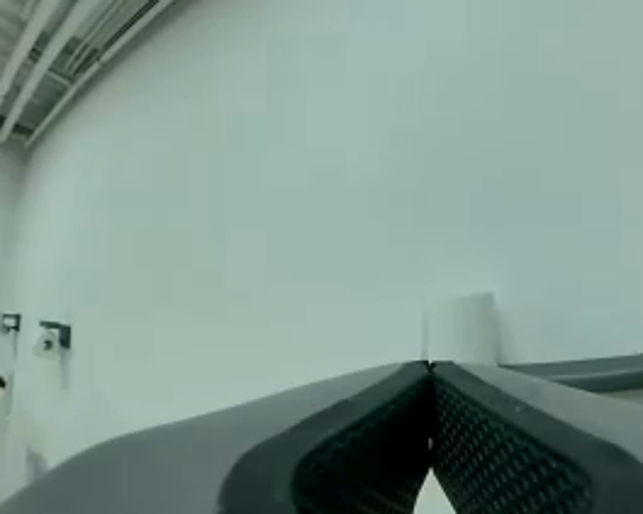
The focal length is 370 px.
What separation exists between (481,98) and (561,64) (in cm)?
15.6

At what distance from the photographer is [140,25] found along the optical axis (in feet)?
5.589

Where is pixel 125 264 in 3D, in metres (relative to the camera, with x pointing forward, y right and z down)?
(1.295, -0.682, 0.041)

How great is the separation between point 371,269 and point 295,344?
0.223m

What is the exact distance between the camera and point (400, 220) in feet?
2.072

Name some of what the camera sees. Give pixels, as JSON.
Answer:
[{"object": "roll", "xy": [463, 327]}]

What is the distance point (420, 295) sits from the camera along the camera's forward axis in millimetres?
590

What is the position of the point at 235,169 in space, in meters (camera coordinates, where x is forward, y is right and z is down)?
(0.969, -0.232, -0.223)

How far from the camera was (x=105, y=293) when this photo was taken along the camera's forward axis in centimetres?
137.3

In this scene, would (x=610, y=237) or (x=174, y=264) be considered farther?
(x=174, y=264)

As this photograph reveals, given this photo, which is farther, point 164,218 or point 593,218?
point 164,218

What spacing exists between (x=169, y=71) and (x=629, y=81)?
5.224ft

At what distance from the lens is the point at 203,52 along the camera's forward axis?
1263 mm

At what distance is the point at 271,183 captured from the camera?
865mm

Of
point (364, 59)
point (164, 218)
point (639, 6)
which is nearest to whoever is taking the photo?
point (639, 6)

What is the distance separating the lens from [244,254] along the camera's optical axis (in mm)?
884

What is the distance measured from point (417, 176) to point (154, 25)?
1.889 meters

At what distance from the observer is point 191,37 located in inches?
54.09
